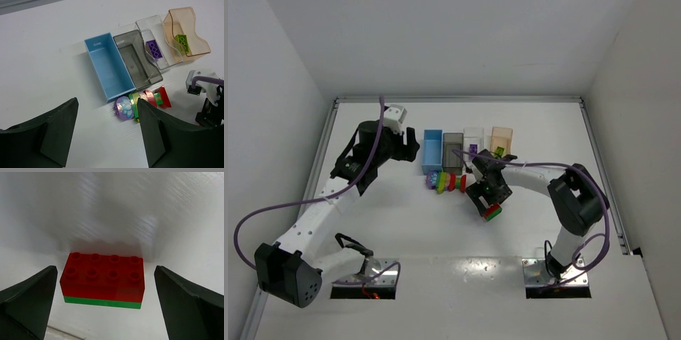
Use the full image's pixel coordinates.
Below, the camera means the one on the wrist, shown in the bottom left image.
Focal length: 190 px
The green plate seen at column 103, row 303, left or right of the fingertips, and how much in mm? left by 2
